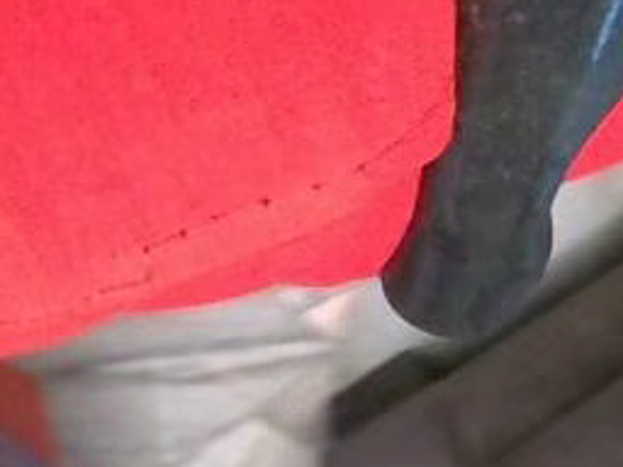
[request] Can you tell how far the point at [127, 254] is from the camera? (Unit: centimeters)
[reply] 6.3 cm.
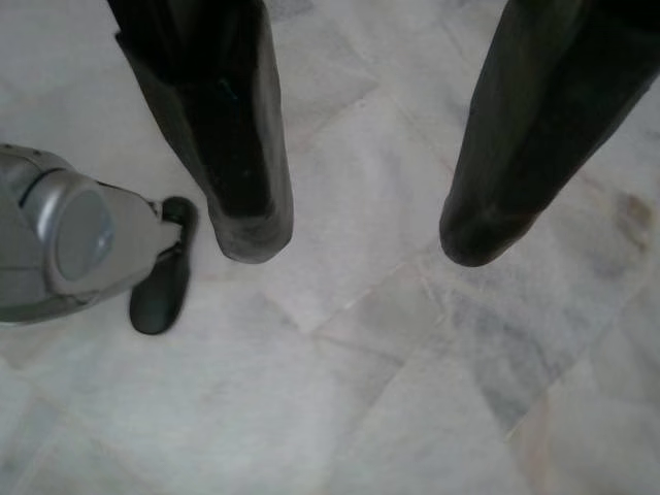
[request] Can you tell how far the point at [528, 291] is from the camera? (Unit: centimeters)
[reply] 70.2 cm.
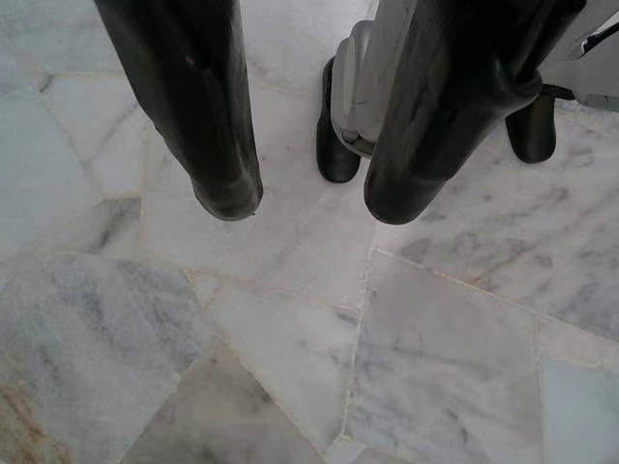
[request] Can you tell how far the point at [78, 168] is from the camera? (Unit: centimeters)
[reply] 60.7 cm.
